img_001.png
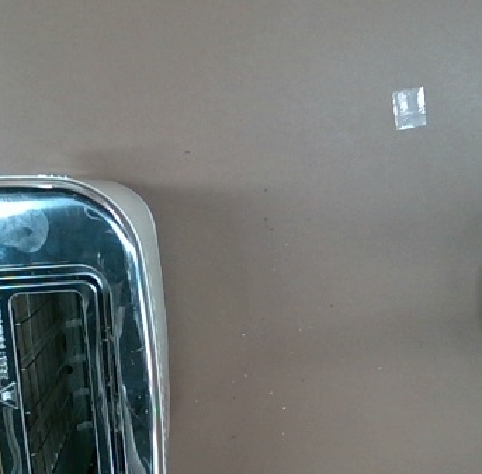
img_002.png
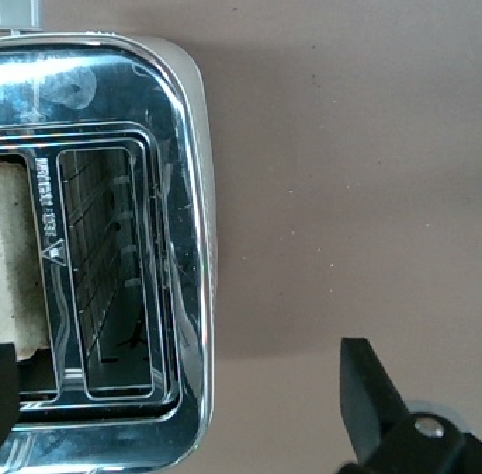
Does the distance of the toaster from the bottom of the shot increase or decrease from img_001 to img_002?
increase
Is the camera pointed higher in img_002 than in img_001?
no
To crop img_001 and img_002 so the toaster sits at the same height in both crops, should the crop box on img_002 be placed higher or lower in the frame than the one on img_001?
higher
